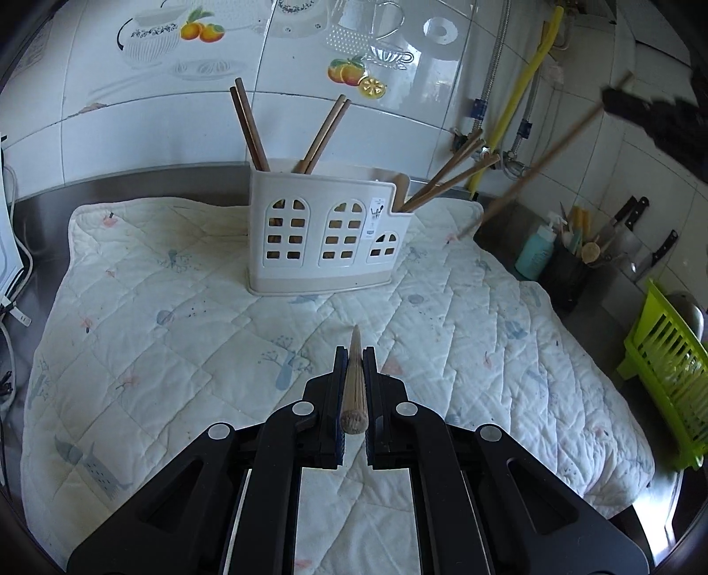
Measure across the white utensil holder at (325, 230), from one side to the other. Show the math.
Physical span ≈ 15.7 cm
Edges: (329, 291), (331, 162)
Span in the image = √((331 − 329)² + (291 − 162)²) = 129 px
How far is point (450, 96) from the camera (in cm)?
38.9
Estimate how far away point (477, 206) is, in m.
0.535
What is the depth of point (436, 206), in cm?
49.5
